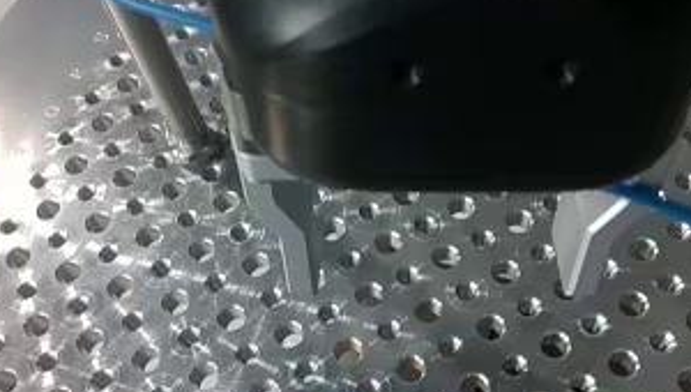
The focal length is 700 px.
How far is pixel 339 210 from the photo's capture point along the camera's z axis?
0.242 meters

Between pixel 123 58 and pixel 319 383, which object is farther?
pixel 123 58

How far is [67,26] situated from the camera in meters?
0.308

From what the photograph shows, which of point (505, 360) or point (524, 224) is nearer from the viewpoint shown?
point (505, 360)

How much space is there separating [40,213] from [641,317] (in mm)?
208

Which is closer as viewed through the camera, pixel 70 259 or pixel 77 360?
pixel 77 360

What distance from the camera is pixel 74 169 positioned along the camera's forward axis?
0.880 ft

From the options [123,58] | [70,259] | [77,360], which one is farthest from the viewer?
[123,58]

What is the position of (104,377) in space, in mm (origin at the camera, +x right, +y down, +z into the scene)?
(-74, 56, 220)

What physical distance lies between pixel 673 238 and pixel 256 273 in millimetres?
137

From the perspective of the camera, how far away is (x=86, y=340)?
0.227 meters

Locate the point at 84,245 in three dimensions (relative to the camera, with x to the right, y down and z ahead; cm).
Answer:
(-9.0, 1.7, 24.7)

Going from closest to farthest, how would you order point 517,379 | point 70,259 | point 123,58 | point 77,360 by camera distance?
point 517,379 → point 77,360 → point 70,259 → point 123,58

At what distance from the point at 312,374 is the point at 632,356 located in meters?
0.097

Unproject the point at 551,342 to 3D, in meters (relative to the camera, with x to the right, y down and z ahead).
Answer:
(0.064, 0.046, 0.212)

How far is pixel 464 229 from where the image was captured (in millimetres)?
232

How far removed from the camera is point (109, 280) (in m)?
0.238

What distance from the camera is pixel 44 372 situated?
22.3 centimetres

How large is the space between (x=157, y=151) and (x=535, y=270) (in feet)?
0.470

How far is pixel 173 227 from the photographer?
0.247 meters

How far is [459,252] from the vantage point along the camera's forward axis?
227 millimetres

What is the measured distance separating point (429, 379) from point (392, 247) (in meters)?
0.048

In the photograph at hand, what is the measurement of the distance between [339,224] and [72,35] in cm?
14.9
